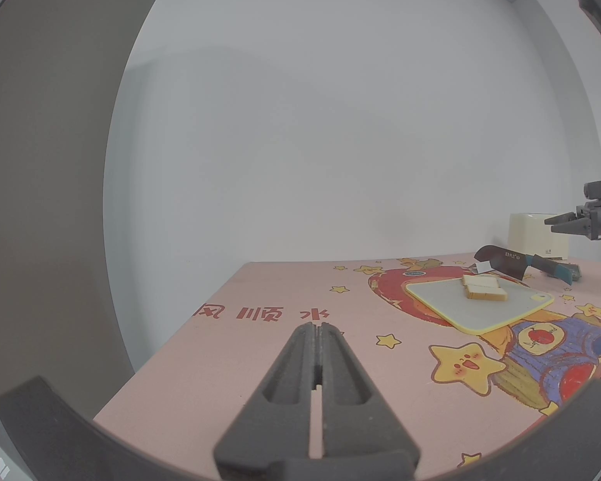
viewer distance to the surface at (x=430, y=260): 580mm
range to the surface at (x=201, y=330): 243mm
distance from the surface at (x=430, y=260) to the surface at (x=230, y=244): 637mm
